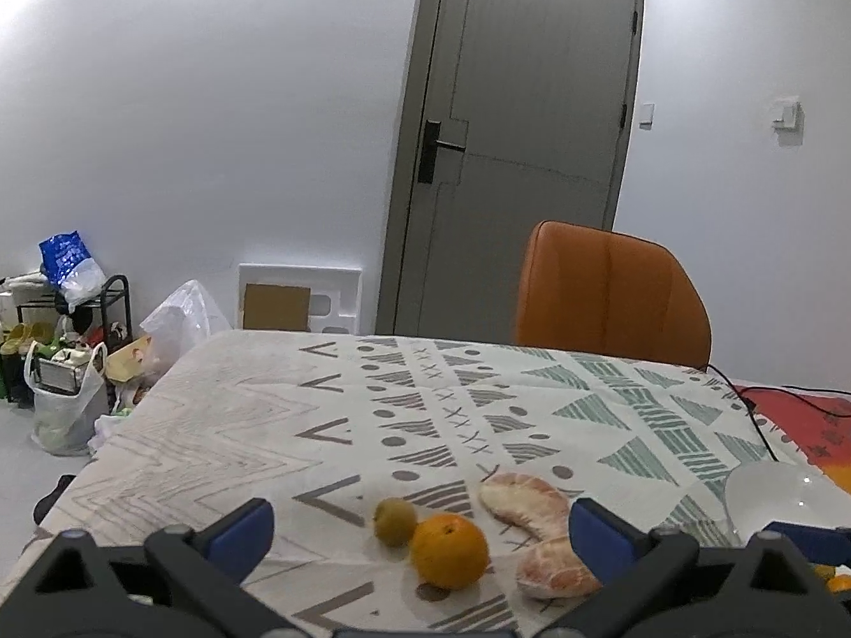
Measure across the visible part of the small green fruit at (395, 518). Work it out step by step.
Real size ≈ 2.9 cm
Edges: (383, 545), (405, 500)
Apparent size = √((405 − 383)² + (545 − 500)²) = 50 px
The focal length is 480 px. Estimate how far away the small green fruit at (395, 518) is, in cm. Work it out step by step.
Depth = focal length × real size / apparent size = 480 × 2.9 / 50 = 27.8 cm
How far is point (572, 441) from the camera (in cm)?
38.9
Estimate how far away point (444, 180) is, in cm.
157.0
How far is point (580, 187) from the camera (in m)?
1.64
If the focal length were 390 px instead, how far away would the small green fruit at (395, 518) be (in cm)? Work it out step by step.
Depth = focal length × real size / apparent size = 390 × 2.9 / 50 = 22.6 cm
